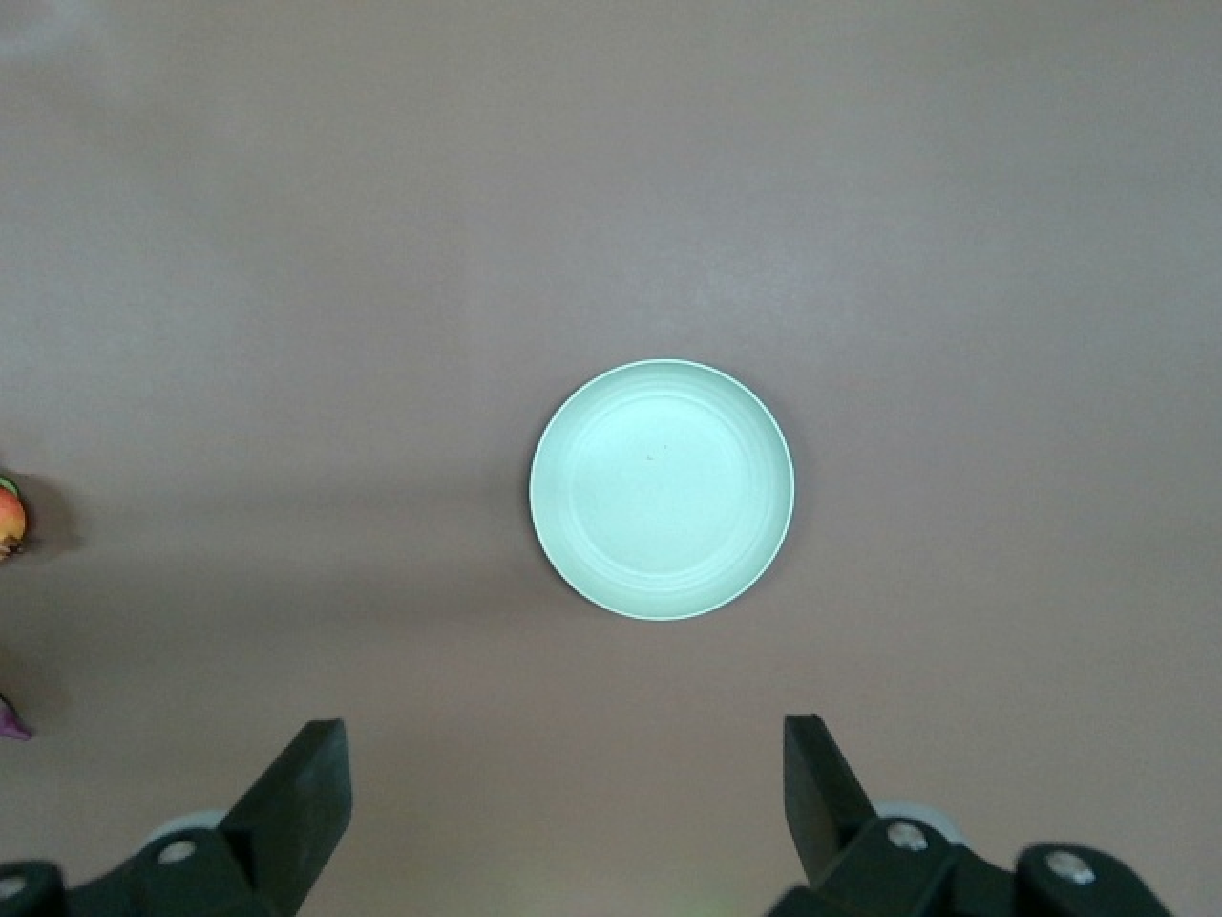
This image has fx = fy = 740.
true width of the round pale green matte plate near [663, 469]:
22.4 centimetres
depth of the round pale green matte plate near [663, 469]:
64.0 centimetres
